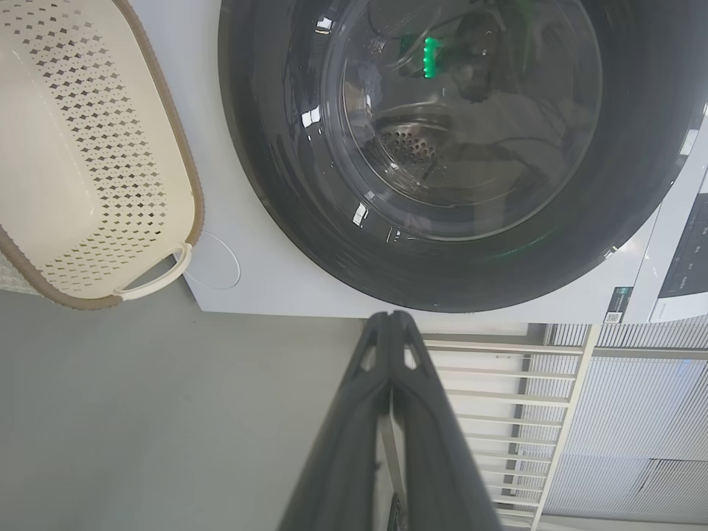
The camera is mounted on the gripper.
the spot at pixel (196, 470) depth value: 65.9 cm.
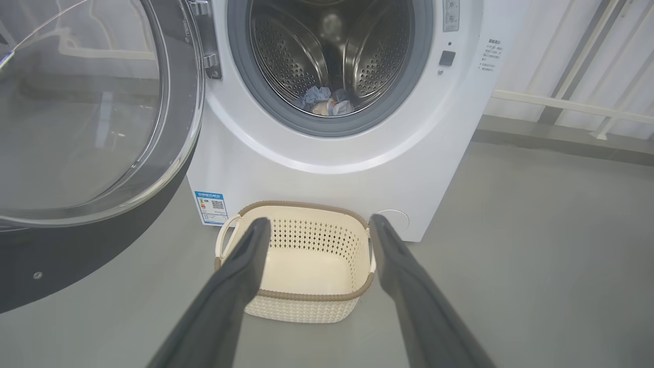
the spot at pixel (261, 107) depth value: 46.0 cm.
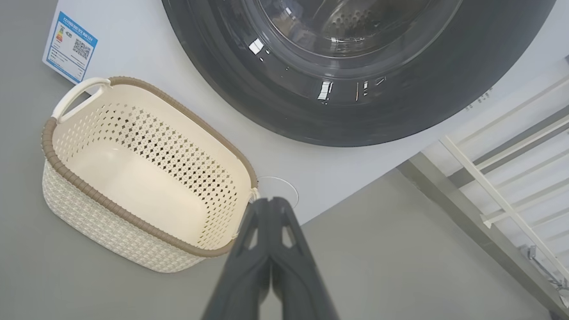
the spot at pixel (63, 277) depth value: 39.3 cm.
